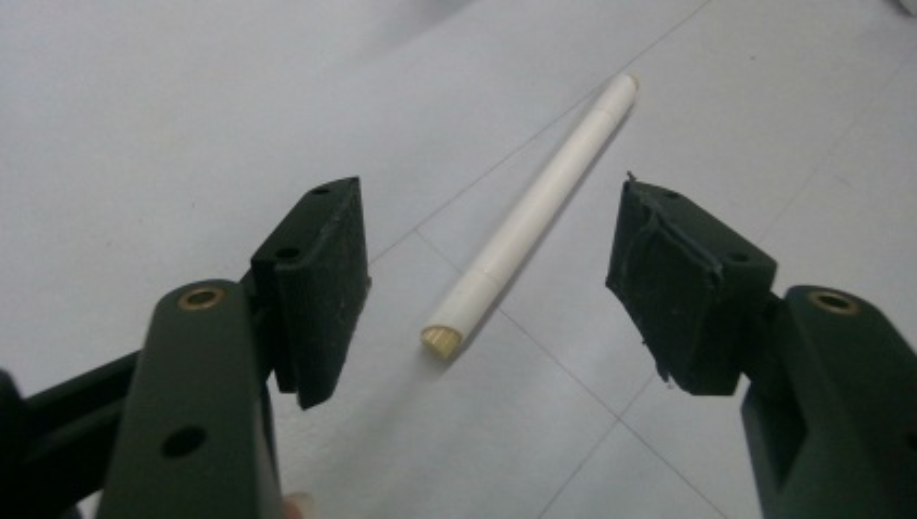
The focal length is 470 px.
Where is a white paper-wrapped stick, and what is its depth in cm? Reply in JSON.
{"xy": [466, 303], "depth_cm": 14.6}
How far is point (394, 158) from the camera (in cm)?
18.7
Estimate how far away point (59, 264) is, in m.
0.16
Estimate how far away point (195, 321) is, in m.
0.07
